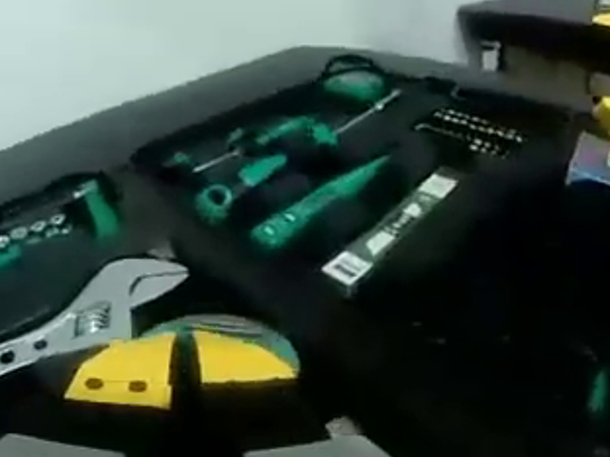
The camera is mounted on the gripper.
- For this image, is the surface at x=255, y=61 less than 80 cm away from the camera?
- yes
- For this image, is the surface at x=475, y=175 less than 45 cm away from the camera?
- yes
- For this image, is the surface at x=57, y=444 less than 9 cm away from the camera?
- yes
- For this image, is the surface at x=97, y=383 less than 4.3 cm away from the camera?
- no
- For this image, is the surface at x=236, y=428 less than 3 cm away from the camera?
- no
